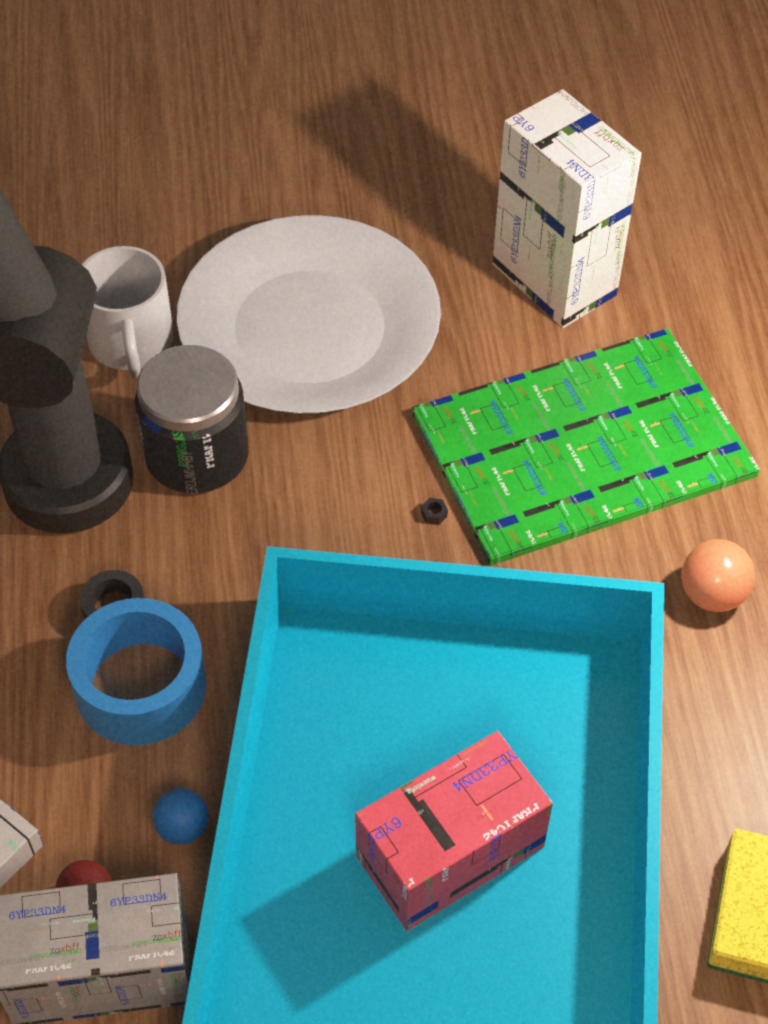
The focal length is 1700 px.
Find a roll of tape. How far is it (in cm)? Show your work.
Location: (118, 635)
Edge pixels: (120, 601), (155, 742)
Size in the image = sqrt((155 - 120)**2 + (742 - 601)**2) = 145 px
Actual size ~ 11.0 cm
Distance from the camera = focal length * actual size / size in the image = 1700 * 11.0 / 145 = 129.0 cm
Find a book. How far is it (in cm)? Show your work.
Location: (582, 445)
Edge pixels: (449, 486), (713, 398)
Size in the image = sqrt((713 - 449)**2 + (486 - 398)**2) = 278 px
Actual size ~ 24.6 cm
Distance from the camera = focal length * actual size / size in the image = 1700 * 24.6 / 278 = 150.4 cm
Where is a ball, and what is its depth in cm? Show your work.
Location: (180, 816)
Edge pixels: (180, 789), (180, 844)
Size in the image = 844 - 789 = 55 px
Actual size ~ 3.9 cm
Distance from the camera = focal length * actual size / size in the image = 1700 * 3.9 / 55 = 120.5 cm
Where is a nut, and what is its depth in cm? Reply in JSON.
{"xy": [434, 505], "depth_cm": 139.6}
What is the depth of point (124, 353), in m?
1.466
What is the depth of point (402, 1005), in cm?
115.7
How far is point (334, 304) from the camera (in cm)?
152.5
